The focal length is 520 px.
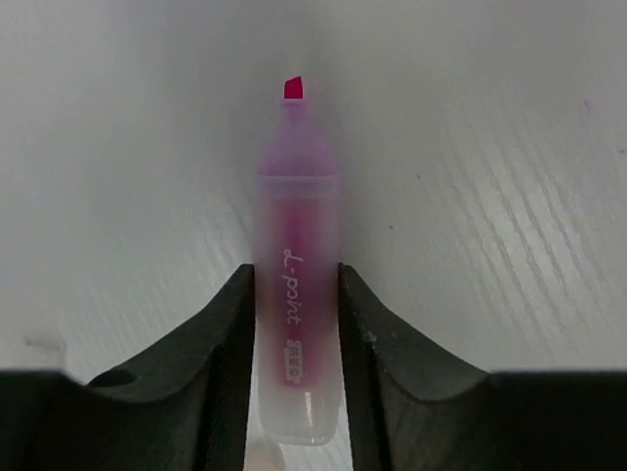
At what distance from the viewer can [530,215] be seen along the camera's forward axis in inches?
5.66

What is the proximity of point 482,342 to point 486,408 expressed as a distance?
12.2cm

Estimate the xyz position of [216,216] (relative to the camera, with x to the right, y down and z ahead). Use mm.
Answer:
(-29, -6, 154)

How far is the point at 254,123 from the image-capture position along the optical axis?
0.147 meters

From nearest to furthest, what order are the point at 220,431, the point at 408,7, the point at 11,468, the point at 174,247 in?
the point at 11,468 → the point at 220,431 → the point at 408,7 → the point at 174,247

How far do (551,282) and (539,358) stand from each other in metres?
0.023

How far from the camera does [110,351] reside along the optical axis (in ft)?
0.550

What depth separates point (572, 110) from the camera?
0.137 metres

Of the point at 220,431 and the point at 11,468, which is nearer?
the point at 11,468

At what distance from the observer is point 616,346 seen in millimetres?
149

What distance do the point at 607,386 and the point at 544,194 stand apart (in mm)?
118

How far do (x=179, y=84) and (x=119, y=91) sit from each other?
0.061ft

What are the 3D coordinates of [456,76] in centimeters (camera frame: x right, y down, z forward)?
(3.9, -4.3, 13.8)

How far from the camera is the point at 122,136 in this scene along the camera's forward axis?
0.152 m

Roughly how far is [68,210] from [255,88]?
0.229ft

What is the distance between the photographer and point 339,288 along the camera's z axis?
0.137 m

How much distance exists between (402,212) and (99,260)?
94 millimetres

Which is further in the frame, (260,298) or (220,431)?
(260,298)

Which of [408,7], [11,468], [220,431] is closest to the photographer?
[11,468]

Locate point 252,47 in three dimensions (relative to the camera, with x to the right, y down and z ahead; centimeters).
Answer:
(-1.7, -5.3, 14.3)

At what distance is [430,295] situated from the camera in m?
0.152

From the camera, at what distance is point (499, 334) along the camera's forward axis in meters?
0.152
